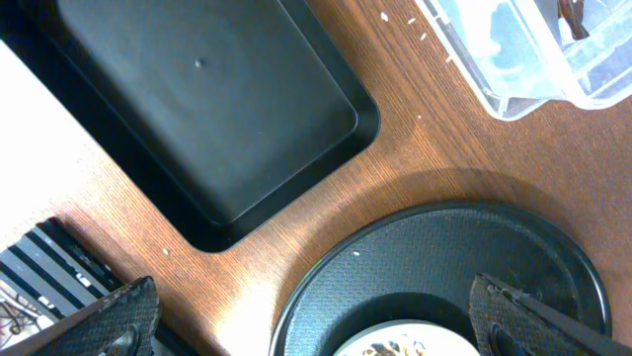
Looking at this photo, what's the depth of the round tray seen at (396, 273)? Reply in plain English.
=> The round tray seen at (396, 273) lies at roughly 32.8cm from the camera.
Tool tip moves 10cm along its heading. Still short of the black tray seen at (209, 85) afterwards?
=> Yes.
On which side, left or right, of the fingers is the black tray seen at (209, 85)? Reply in plain English.
=> Compared with the jaws, the black tray seen at (209, 85) is off to the left.
